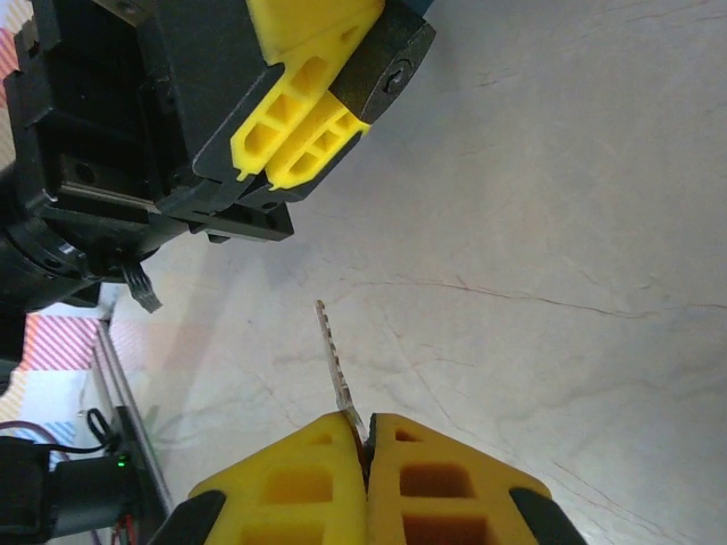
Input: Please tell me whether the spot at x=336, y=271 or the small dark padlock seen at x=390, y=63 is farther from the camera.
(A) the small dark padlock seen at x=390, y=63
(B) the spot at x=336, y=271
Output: B
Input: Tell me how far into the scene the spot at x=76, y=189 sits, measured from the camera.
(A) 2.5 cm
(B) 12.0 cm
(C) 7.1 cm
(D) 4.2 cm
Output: B
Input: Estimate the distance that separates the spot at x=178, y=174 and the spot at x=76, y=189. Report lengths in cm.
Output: 2.7 cm.
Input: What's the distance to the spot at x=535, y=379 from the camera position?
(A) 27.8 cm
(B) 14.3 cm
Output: B
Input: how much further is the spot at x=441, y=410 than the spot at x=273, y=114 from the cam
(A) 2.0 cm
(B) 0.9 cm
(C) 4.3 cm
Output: C
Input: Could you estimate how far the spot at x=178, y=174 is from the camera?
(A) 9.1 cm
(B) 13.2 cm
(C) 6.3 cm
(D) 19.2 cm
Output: B
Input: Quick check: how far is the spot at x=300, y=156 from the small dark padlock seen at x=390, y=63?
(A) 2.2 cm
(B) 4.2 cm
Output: B
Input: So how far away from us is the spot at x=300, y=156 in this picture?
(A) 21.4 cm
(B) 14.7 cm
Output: B
